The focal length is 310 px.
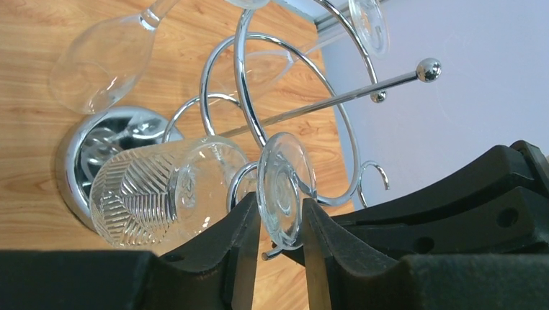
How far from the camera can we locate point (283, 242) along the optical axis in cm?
15.3

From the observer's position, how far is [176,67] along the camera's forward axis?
16.59 inches

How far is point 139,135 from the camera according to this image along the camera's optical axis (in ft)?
1.123

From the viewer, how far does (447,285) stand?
3.1cm

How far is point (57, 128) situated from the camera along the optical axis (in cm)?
29.5

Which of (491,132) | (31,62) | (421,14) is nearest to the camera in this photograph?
(31,62)

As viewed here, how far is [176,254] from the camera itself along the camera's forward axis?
78mm

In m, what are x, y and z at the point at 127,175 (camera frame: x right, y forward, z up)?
(-0.084, 0.180, -0.012)

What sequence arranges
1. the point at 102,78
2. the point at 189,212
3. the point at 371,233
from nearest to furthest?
the point at 371,233
the point at 189,212
the point at 102,78

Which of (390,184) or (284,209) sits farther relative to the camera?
(390,184)

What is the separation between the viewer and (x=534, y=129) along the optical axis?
23.69 inches

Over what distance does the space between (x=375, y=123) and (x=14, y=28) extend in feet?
2.310

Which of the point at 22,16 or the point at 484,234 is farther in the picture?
the point at 22,16

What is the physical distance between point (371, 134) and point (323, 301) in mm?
766

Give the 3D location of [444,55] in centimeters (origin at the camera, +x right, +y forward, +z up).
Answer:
(38.1, 69.0, 22.4)

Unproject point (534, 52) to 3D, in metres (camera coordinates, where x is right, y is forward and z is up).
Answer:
(0.510, 0.597, 0.200)

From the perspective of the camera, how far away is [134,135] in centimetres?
33.8

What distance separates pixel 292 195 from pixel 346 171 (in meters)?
0.639

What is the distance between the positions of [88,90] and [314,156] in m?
0.444

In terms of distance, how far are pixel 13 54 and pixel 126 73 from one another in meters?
0.101

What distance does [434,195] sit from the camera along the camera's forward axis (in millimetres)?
140

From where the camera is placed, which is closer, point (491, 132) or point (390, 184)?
point (491, 132)

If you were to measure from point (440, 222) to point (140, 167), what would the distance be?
156 mm
